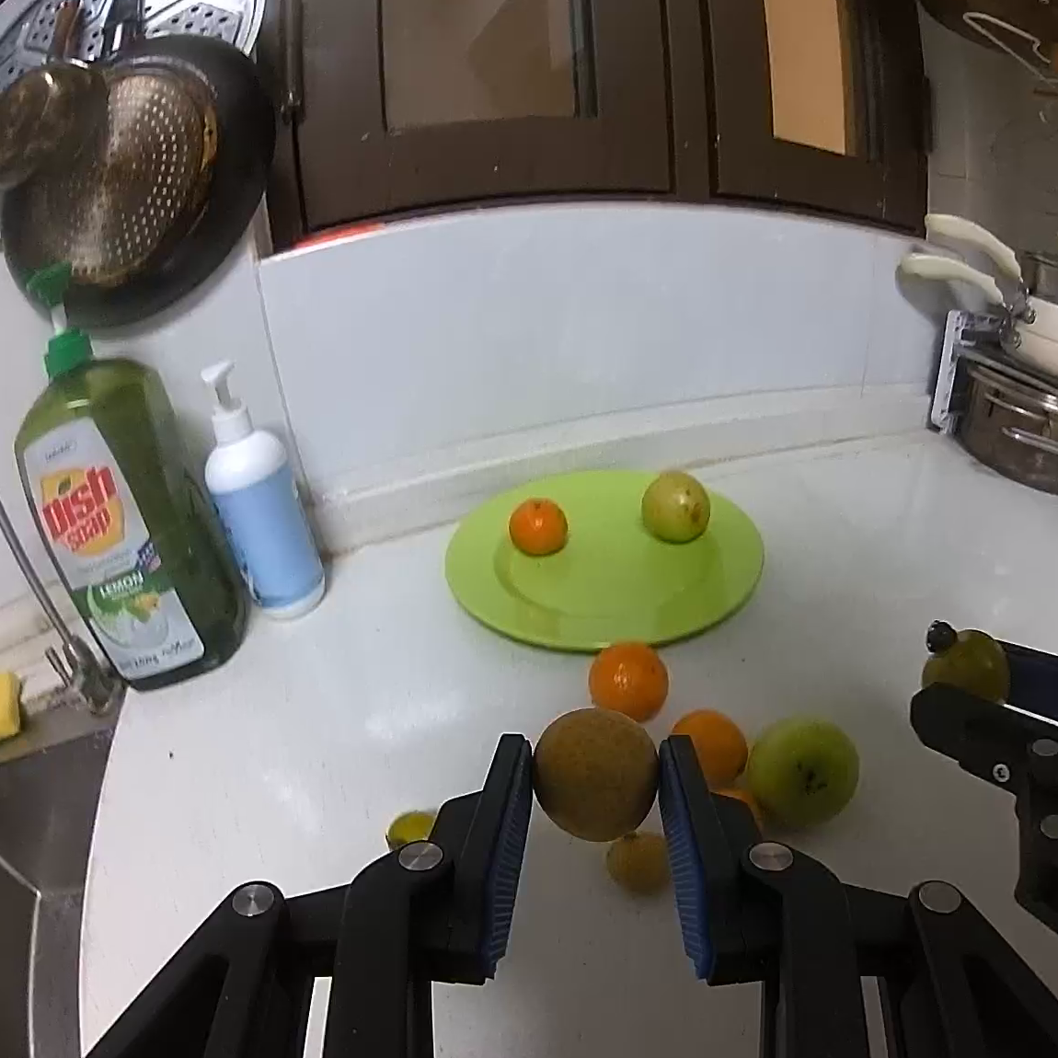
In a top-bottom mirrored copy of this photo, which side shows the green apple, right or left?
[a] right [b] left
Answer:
a
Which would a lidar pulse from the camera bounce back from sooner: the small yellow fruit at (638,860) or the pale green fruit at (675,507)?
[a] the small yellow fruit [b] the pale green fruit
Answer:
a
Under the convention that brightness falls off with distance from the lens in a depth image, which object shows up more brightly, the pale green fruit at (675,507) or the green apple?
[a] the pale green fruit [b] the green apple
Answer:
b
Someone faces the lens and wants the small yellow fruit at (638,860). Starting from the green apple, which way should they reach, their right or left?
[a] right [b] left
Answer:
a
